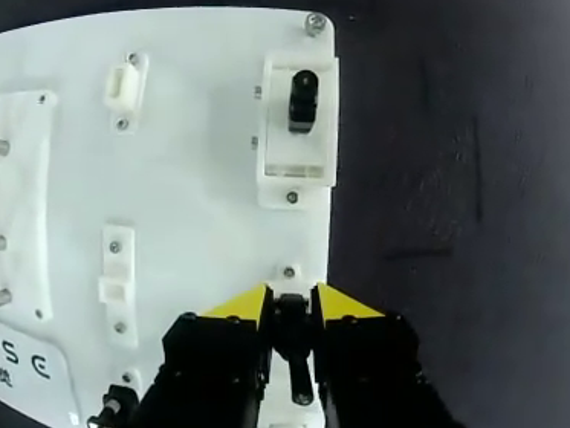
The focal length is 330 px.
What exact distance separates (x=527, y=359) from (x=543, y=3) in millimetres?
264

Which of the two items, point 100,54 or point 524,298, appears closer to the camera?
point 100,54

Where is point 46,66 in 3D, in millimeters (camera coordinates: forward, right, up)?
(126, -131, 73)

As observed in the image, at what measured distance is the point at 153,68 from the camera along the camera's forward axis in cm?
13.0

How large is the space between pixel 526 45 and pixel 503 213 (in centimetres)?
11.6

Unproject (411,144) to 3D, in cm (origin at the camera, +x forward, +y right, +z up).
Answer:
(14.6, 6.1, 3.3)

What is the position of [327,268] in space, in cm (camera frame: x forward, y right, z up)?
(14.7, 1.9, -2.5)

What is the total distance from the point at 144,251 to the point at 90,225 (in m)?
0.03

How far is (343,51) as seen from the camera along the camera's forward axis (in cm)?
14.1

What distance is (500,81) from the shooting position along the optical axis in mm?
147

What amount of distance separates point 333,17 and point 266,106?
0.07 m

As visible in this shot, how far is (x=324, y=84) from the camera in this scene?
11.5cm

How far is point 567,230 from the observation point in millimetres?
156

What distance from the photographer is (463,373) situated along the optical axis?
156 mm

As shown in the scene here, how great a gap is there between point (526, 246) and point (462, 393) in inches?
3.91

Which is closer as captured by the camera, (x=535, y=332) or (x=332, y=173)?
(x=332, y=173)

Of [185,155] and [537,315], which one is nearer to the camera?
[185,155]

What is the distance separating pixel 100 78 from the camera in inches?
5.07

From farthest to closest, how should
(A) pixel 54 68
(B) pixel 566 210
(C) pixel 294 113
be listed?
1. (B) pixel 566 210
2. (A) pixel 54 68
3. (C) pixel 294 113

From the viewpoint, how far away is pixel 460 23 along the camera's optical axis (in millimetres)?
143

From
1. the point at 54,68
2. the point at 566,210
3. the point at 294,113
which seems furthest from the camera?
the point at 566,210

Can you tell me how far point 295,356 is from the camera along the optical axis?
0.311ft

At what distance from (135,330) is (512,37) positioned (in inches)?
10.78
